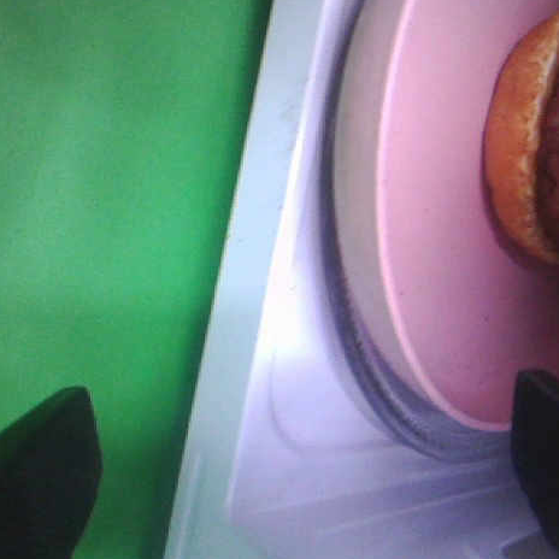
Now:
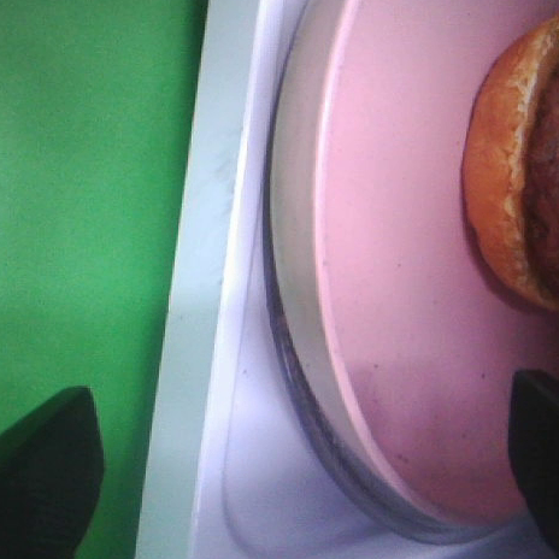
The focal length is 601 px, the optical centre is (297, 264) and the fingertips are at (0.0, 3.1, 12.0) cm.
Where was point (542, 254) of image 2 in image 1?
[549, 206]
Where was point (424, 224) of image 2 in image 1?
[449, 177]
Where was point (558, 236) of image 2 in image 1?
out of view
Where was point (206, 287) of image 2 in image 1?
[266, 213]
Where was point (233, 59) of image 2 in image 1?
[301, 23]
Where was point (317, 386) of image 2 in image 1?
[362, 291]
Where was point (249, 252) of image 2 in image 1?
[306, 185]
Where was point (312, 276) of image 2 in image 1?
[372, 191]
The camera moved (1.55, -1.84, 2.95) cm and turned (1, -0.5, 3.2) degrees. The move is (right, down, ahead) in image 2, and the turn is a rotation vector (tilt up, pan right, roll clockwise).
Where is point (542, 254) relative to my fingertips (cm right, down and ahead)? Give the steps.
Match in image 1: (549, 206)
Lens distortion: small
Corrected for the turn = (549, 206) rotated by (-1, 0.5, -3.2) degrees = (551, 202)
Shift in y = 202 − 254 = -52 px
Pixels from centre = 202 − 264 = -62 px
Depth = (focal length × move down − pixels from centre × move ahead) / shift = (601 × (-1.84) − (-62) × 2.95) / (-52) = (-1105.84 − (-182.9)) / (-52) = -922.94 / (-52) = 17.7 cm
Right of the camera = (x − centre x) × depth / focal length = (542 − 297) × 17.7 / 601 = 7.2 cm
Down from the camera = (y − centre y) × depth / focal length = (254 − 264) × 17.7 / 601 = -0.3 cm
From the fingertips = (right, down, depth) − fingertips = (7.2, -0.3, 17.7) − (0.0, 3.1, 12.0) = (7.2, -3.4, 5.7) cm
Between the fingers? no
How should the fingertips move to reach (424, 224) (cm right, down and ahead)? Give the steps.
Match in image 1: (449, 177)
Lens distortion: small
Corrected for the turn = (449, 177) rotated by (-1, 0.5, -3.2) degrees = (449, 179)
Shift in y = 179 − 224 = -45 px
Pixels from centre = 179 − 264 = -85 px
Depth = (focal length × move down − pixels from centre × move ahead) / shift = (601 × (-1.84) − (-85) × 2.95) / (-45) = (-1105.84 − (-250.75)) / (-45) = -855.09 / (-45) = 19.0 cm
Right of the camera = (x − centre x) × depth / focal length = (424 − 297) × 19.0 / 601 = 4.0 cm
Down from the camera = (y − centre y) × depth / focal length = (224 − 264) × 19.0 / 601 = -1.3 cm
From the fingertips = (right, down, depth) − fingertips = (4.0, -1.3, 19.0) − (0.0, 3.1, 12.0) = (4.0, -4.4, 7.0) cm
Between the fingers? no
